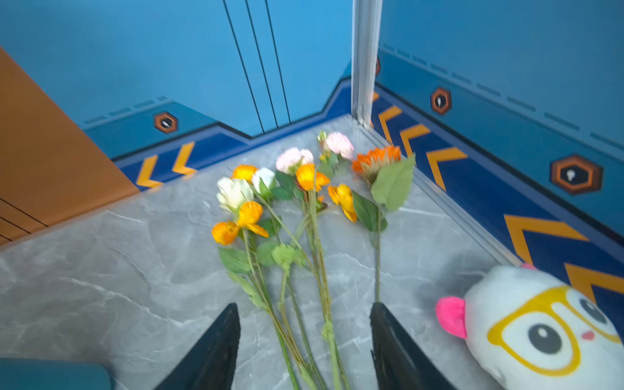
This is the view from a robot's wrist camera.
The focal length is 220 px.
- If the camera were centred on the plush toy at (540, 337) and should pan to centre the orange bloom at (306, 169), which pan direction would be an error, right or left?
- right
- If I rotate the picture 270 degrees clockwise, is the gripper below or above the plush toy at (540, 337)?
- below
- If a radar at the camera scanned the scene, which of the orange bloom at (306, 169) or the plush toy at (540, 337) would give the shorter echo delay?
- the plush toy
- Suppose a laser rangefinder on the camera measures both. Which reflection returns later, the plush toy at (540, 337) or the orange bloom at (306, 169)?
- the orange bloom
